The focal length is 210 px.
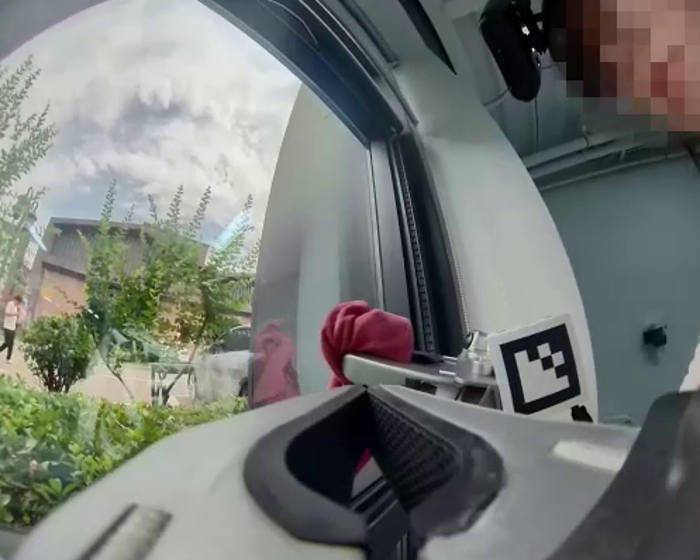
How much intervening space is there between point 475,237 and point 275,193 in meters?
1.12

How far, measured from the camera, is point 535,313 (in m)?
0.29

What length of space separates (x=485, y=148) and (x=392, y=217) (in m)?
0.30

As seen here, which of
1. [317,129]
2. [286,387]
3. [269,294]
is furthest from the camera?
[317,129]

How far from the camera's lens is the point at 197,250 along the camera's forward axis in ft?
6.17

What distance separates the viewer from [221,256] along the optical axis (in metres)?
2.00

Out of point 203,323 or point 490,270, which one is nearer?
point 490,270

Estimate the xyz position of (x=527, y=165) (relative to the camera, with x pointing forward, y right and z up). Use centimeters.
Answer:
(124.5, 139.8, 91.2)

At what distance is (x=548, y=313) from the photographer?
0.28 m

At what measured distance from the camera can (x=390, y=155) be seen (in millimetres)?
504

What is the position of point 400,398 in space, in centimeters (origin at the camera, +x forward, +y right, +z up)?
(9.1, 2.3, -5.6)

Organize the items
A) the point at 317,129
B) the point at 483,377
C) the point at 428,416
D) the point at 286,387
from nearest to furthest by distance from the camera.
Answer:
the point at 428,416 < the point at 483,377 < the point at 286,387 < the point at 317,129

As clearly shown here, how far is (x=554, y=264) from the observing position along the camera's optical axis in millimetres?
287

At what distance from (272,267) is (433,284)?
2.467 ft

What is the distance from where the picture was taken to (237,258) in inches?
81.96

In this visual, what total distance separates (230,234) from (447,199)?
2192mm

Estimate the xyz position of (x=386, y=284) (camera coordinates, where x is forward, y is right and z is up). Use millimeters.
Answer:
(411, 72, -8)

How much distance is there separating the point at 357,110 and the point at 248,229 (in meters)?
1.96

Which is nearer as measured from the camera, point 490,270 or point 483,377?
point 483,377

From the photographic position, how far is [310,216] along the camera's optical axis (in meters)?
0.82

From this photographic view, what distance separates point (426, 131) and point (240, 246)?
2070mm

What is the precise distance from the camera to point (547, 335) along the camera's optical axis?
0.10 meters

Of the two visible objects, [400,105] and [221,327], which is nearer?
[400,105]
